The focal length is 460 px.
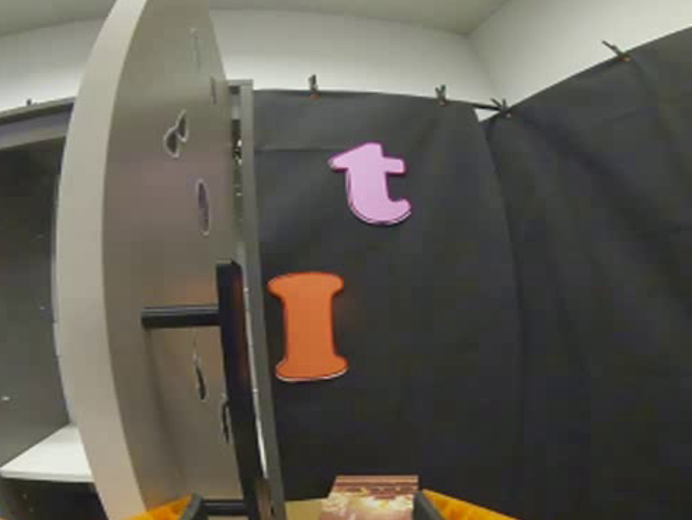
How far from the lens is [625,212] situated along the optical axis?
0.84 m

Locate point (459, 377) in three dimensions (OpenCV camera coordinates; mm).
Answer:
(288, 320, 1043)

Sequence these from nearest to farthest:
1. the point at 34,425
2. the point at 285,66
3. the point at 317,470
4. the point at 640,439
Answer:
the point at 34,425
the point at 640,439
the point at 317,470
the point at 285,66

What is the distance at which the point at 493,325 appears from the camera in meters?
1.08

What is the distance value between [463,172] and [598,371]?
674 millimetres

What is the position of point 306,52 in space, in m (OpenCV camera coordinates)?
(-0.157, -1.139, 1.927)

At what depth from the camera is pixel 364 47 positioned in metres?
2.04

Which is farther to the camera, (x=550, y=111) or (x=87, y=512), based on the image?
(x=550, y=111)

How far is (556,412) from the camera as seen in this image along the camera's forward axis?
0.97 m

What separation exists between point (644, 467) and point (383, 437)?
0.64m

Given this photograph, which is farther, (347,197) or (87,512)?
(347,197)

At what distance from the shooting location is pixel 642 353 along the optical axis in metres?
0.79

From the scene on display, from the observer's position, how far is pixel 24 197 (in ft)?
1.94

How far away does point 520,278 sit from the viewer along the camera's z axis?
1.13 meters

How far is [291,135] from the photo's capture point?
3.739 feet

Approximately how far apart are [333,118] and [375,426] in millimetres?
915

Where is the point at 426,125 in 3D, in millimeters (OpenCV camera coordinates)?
(230, -437, 1207)

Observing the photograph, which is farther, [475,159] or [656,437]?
[475,159]

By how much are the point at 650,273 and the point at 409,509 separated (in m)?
0.72

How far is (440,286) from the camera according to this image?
1.09m

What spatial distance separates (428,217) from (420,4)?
1768 millimetres

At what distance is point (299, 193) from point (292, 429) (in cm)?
65.3

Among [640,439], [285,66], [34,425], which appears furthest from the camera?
[285,66]
